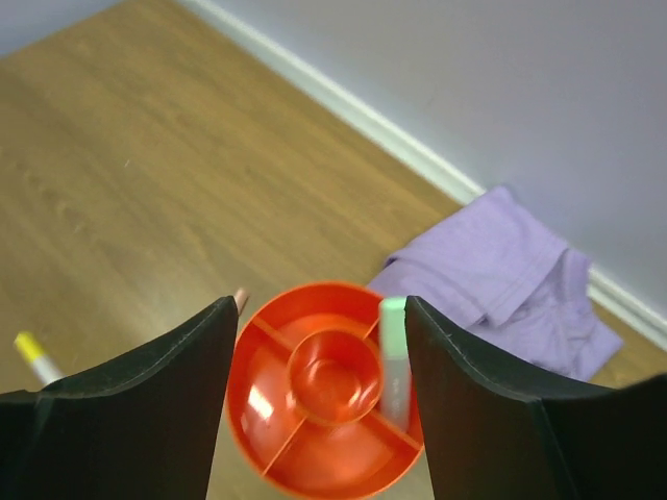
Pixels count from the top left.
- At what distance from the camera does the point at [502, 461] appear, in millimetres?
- 64 millimetres
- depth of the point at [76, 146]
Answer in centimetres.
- 47.1 centimetres
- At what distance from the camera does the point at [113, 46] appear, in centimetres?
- 55.1 centimetres
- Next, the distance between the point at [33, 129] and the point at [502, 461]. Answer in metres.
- 0.590 metres
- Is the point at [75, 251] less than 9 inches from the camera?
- no
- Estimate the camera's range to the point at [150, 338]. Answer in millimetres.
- 378 millimetres
